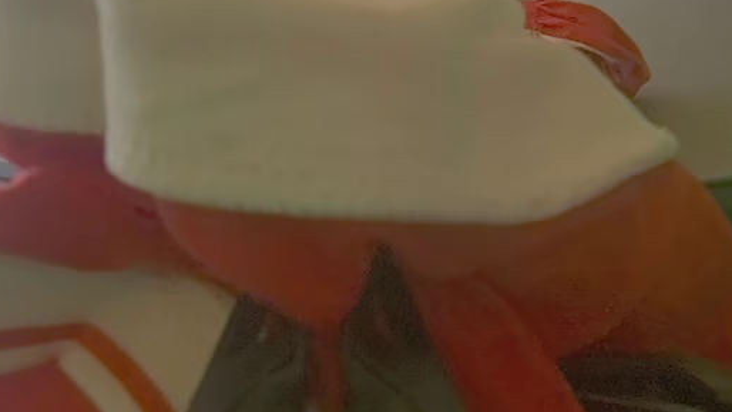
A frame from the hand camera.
Operator: The surface at (687, 7) is further than the surface at (727, 330) by how much? Give it in mm. Leave out the unit.
Robot: 683
Operator: Where along the depth axis is the surface at (624, 59), counting from the camera? Give it in mm. Leave out the unit.
Robot: 534
Operator: Estimate the camera's range to the surface at (302, 294). Give it in mm. Leave out the unit.
Robot: 85
Operator: How far is the surface at (432, 379) from where the picture was taken? Give it in mm. Leave out the unit.
Robot: 79
Operator: Report the depth value at the surface at (667, 86). Give it in mm. Leave out the unit.
Robot: 619
Operator: how far the surface at (432, 379) from the surface at (687, 7)
Give it in mm. Leave out the unit.
Robot: 854
Operator: Give the 3D distance separating the surface at (302, 294) and the surface at (727, 330). Give it in mm. Leave out the unit.
Robot: 83
